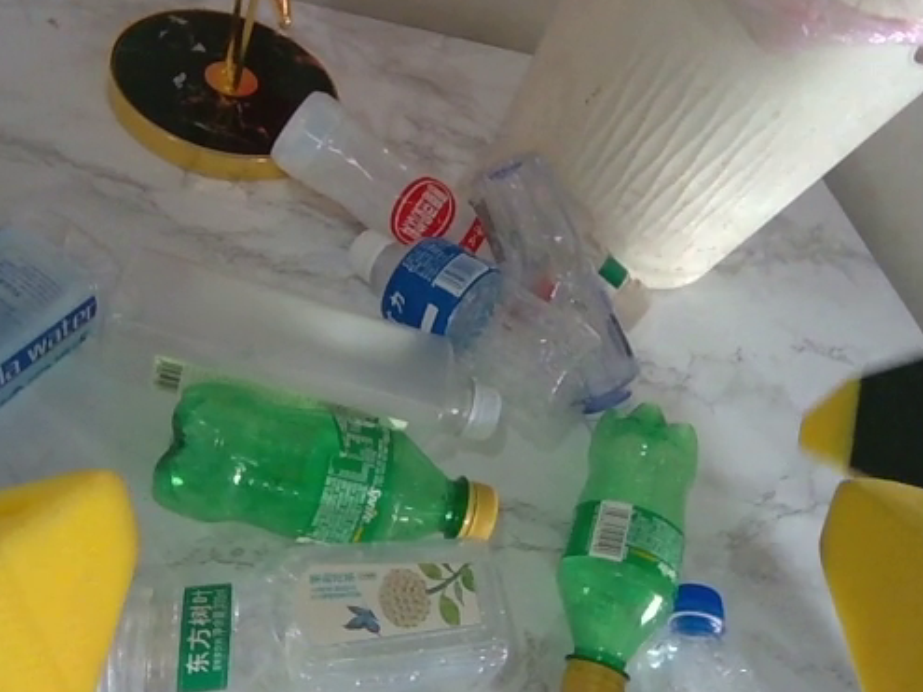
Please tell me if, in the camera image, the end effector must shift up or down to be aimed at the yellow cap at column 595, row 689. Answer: down
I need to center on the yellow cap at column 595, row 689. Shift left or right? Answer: right
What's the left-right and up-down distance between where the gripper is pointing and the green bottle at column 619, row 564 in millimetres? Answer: right by 70 mm, down by 227 mm
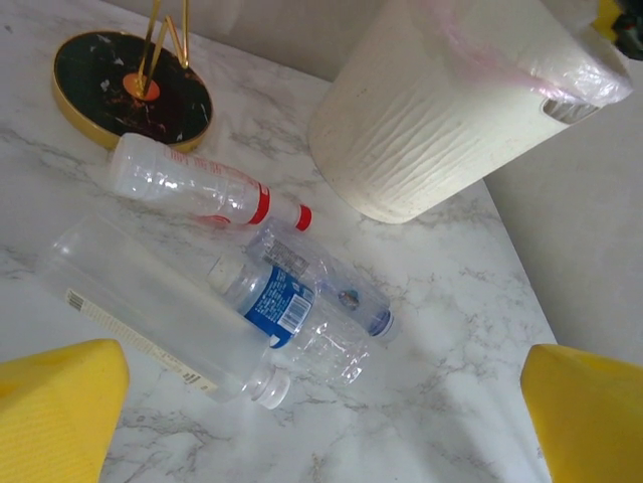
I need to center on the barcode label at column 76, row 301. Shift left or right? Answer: left
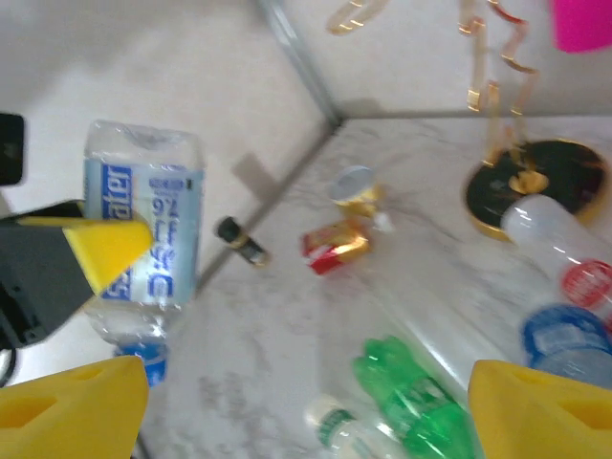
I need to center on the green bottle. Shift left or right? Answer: right
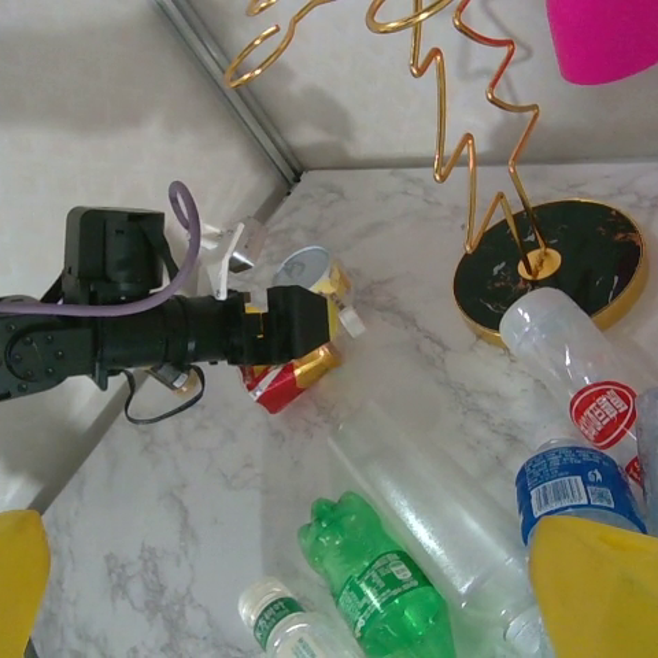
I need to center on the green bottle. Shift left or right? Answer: right
